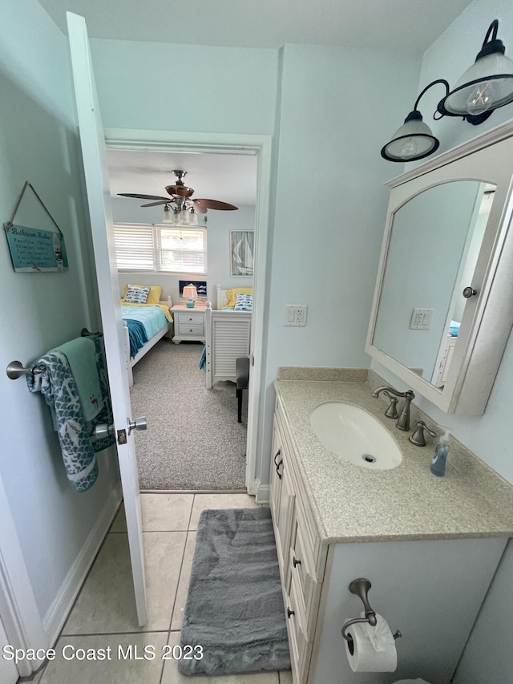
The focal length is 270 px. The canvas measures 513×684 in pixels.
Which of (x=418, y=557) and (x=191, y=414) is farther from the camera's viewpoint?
(x=191, y=414)

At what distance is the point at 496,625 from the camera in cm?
77

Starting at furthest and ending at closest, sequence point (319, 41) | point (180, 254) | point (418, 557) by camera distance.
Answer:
point (180, 254) > point (319, 41) > point (418, 557)

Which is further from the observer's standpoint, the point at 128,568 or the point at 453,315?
the point at 128,568

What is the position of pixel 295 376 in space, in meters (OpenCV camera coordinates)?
(0.22, 0.19, 1.49)

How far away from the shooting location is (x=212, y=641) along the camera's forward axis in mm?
1067

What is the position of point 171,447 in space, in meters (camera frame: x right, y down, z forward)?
(-0.69, 0.85, 2.16)

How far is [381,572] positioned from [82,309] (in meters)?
1.50

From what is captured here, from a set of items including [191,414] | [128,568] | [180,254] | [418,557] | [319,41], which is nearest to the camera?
[418,557]

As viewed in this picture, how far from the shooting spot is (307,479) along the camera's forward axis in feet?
2.68

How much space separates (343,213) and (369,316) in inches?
20.9

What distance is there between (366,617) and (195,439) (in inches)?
71.2

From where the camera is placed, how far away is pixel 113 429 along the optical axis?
108 cm

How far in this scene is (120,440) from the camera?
0.89m

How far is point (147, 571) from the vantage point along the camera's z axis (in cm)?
133

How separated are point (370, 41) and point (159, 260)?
4.48 metres

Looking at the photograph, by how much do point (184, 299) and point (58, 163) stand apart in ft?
13.4

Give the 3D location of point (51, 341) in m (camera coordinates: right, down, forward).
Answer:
(-0.80, 0.00, 1.05)

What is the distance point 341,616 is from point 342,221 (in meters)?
1.47

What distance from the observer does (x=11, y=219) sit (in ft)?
2.81

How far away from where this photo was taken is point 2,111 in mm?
817

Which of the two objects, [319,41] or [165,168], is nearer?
[319,41]

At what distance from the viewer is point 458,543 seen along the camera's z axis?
2.32 ft
